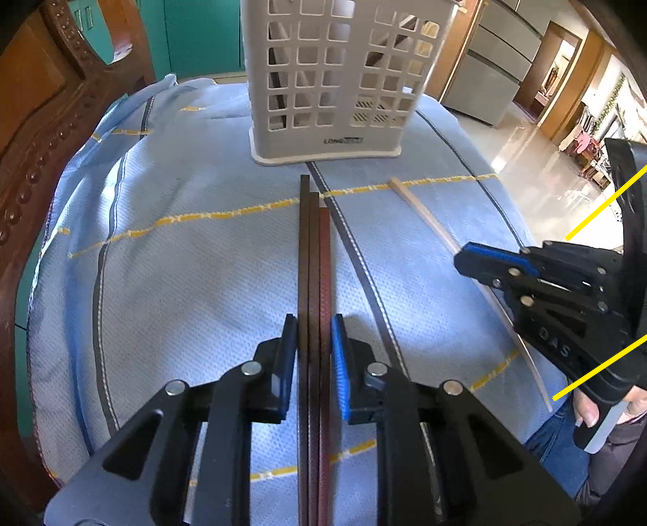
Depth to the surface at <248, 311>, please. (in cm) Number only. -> 12.6
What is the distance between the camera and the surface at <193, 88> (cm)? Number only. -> 23.1
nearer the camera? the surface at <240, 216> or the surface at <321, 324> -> surface at <321, 324>
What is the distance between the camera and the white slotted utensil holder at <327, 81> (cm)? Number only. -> 13.0
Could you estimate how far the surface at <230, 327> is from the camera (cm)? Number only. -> 12.1
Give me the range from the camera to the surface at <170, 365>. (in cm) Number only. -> 10.6
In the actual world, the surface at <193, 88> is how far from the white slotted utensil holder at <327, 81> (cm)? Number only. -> 21.6
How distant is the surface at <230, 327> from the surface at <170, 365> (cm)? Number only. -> 4.0
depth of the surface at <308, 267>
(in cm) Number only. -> 14.0
